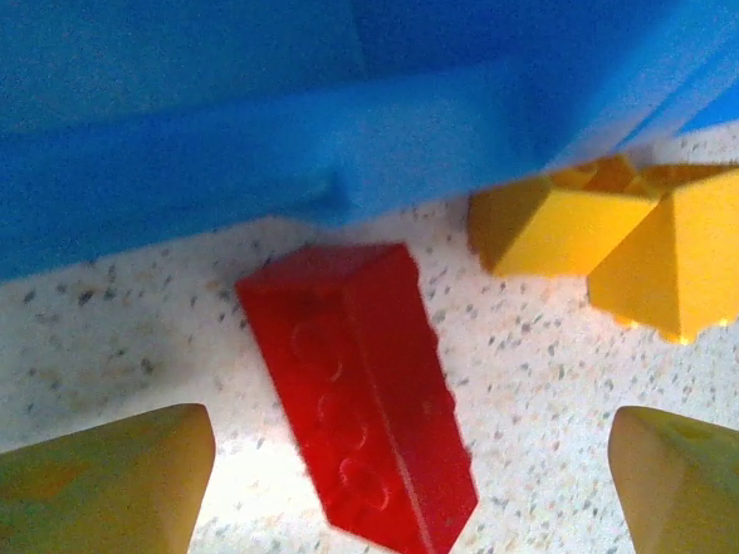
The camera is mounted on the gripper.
The gap from the gripper tips to the red brick is around 1.4 centimeters.
